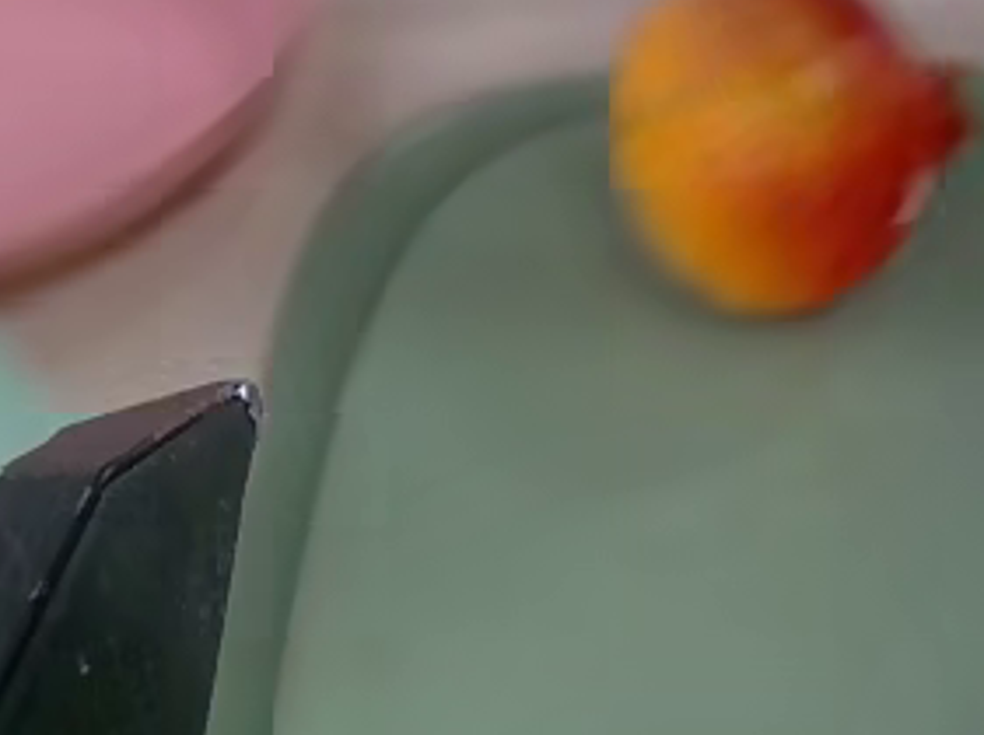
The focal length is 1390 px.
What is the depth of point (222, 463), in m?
0.096
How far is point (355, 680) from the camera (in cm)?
24.0
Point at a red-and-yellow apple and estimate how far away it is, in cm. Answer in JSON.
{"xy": [779, 131], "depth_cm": 25.4}
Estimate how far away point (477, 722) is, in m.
0.233
